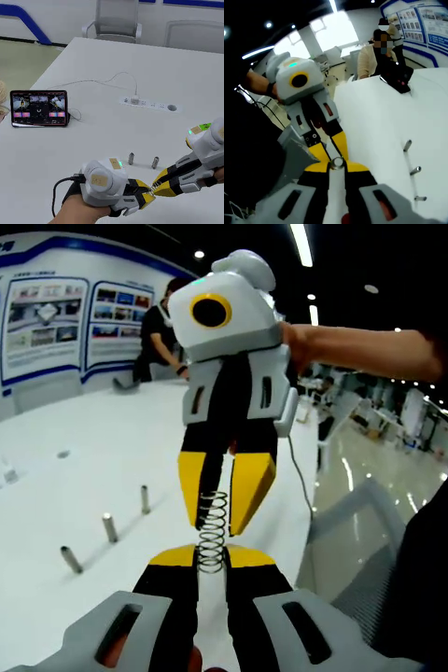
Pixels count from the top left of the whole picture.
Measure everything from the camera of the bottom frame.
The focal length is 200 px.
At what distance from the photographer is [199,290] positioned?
0.092m

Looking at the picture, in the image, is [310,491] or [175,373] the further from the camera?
[175,373]

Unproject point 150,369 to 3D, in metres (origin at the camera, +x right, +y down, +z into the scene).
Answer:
(-0.550, -0.604, 1.365)

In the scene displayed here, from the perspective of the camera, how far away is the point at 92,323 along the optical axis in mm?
1493

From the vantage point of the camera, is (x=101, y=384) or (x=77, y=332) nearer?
(x=77, y=332)

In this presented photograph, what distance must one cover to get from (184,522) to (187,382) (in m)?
1.378

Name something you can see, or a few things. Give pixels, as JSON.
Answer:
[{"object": "spring", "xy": [212, 522]}]

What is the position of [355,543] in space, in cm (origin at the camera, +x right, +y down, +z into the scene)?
(22.9, 15.9, 25.6)

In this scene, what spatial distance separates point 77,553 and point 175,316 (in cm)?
32.5

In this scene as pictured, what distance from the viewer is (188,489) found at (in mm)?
118

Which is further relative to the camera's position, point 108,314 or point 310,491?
point 108,314

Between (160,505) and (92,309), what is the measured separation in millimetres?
2330

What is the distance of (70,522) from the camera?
248 mm

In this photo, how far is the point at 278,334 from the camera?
0.404 ft

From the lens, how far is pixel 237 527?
0.101m

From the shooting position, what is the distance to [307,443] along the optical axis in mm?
792

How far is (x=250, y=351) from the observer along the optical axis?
13.4cm

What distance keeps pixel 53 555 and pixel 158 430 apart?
503 mm
